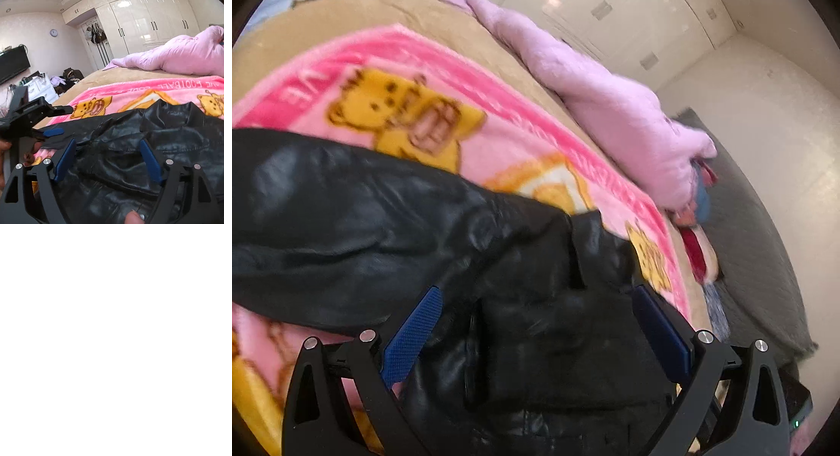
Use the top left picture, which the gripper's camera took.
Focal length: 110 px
What's the straight distance from the lilac duvet at (186, 55) over to the point at (186, 124)?
Answer:
Roughly 54.1 centimeters.
What's the straight distance from the point at (139, 167) over to the point at (136, 79)?
Answer:
Roughly 65.8 centimeters.
What's the straight distance from the point at (73, 90) over to the point at (86, 145)?
Answer:
Roughly 84.7 centimeters.
What's the straight distance from the point at (49, 132) over to the point at (162, 61)?
Answer:
Roughly 81.4 centimeters.
